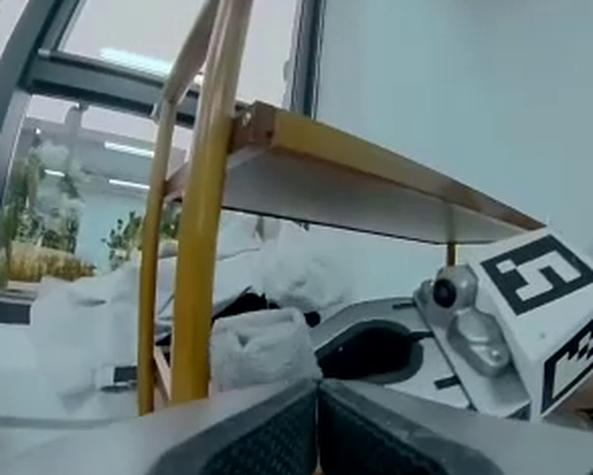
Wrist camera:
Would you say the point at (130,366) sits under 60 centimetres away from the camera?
Yes.
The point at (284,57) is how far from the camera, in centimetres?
About 106.6 centimetres.
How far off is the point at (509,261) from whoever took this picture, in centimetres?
15.7 centimetres.
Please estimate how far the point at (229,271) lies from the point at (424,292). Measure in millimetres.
That's roughly 500 millimetres.
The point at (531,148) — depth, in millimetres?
Roughly 1188 millimetres.
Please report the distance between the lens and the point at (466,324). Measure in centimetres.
That's 15.3 centimetres.
